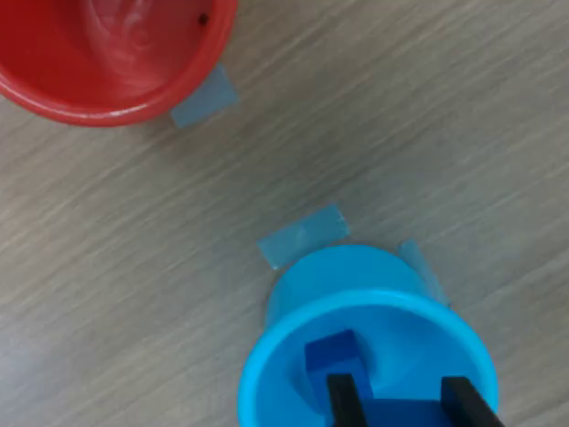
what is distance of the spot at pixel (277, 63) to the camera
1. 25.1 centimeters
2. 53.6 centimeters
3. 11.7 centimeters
1. 25.1 centimeters
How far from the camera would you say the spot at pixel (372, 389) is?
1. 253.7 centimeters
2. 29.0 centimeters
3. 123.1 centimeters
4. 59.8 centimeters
2. 29.0 centimeters
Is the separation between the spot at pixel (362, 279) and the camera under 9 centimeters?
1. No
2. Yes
1. No
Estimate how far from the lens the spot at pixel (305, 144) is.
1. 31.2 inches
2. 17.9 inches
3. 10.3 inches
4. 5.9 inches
3. 10.3 inches
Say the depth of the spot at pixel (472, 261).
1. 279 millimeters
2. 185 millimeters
1. 279 millimeters
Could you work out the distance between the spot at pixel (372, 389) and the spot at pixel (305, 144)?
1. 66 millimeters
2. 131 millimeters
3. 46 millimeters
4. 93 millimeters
2. 131 millimeters
